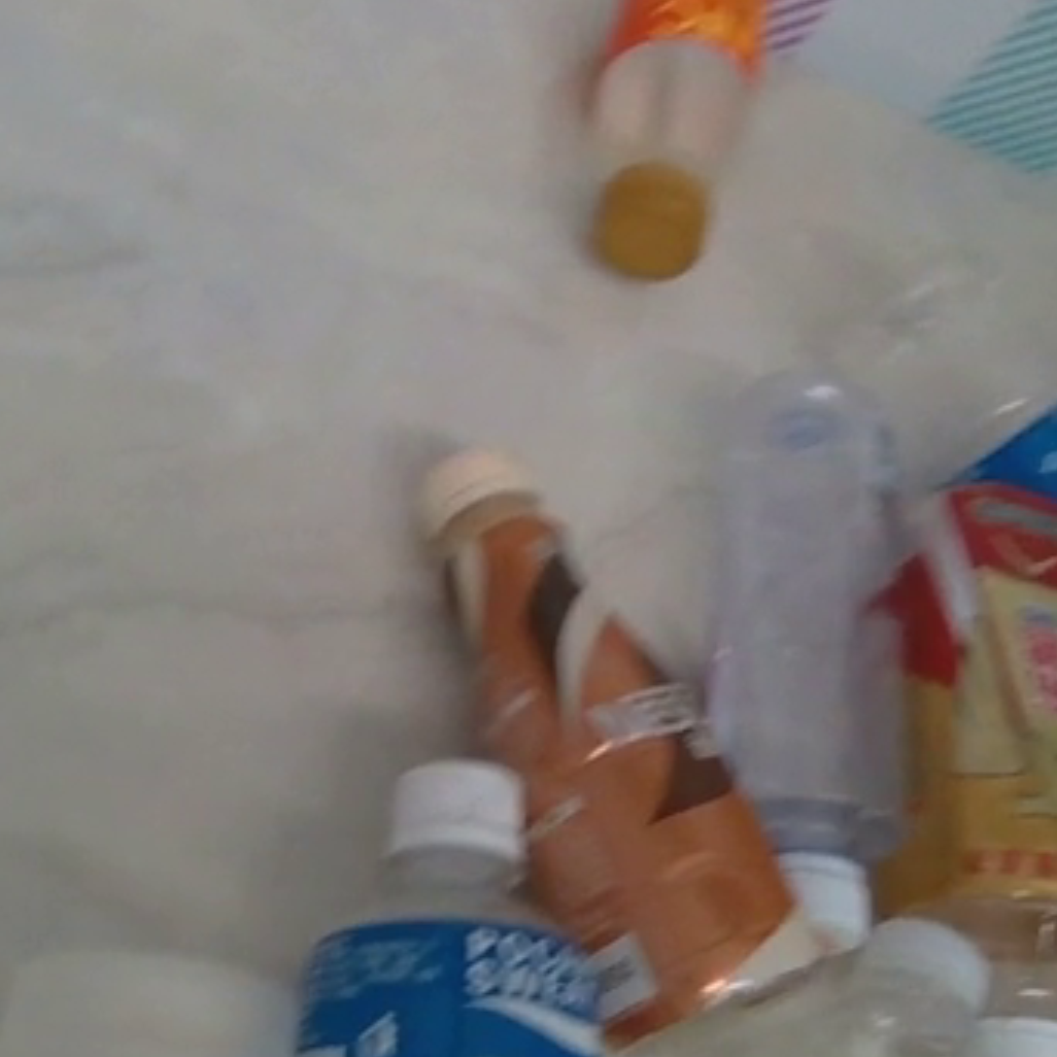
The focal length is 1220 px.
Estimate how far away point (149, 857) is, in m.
0.284
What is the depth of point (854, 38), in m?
0.577
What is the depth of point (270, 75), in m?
0.416
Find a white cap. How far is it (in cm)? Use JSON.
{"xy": [131, 1052], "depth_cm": 23.7}
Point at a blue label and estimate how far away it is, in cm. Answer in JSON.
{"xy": [446, 1030], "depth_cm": 23.4}
